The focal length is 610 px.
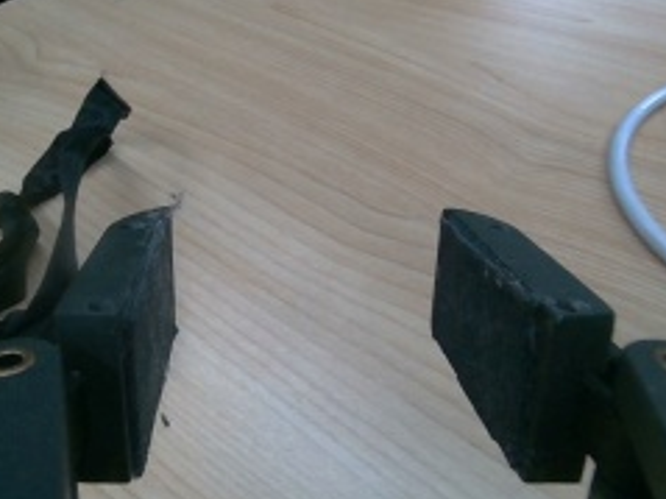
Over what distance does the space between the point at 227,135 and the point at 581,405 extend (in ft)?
0.62

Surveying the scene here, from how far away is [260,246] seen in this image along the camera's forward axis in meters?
0.20

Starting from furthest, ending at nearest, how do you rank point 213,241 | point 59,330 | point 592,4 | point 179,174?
point 592,4
point 179,174
point 213,241
point 59,330

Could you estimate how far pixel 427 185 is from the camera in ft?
0.70

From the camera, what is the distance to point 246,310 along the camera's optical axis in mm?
180

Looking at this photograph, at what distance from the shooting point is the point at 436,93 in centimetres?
25.1

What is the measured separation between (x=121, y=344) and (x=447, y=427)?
10.5 centimetres

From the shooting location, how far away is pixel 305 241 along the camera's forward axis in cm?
19.8

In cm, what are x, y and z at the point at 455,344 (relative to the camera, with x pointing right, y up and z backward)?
(1.9, -1.5, -10.0)

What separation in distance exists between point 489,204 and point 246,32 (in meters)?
0.17

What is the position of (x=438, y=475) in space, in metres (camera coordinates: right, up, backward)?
(0.024, -0.052, -0.146)

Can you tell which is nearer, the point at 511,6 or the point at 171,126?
the point at 171,126

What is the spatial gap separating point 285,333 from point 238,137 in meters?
0.10

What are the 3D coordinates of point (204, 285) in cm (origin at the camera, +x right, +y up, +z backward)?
(-4.0, -1.1, -18.7)

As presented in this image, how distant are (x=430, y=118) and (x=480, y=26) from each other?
0.251 feet

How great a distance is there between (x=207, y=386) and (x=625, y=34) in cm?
23.2

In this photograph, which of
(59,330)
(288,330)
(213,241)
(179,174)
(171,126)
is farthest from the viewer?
(171,126)

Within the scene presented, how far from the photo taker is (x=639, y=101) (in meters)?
0.23

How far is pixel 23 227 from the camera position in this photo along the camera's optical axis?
190mm

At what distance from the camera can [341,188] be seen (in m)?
0.21

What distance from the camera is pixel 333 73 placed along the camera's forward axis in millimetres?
267

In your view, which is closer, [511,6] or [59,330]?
[59,330]
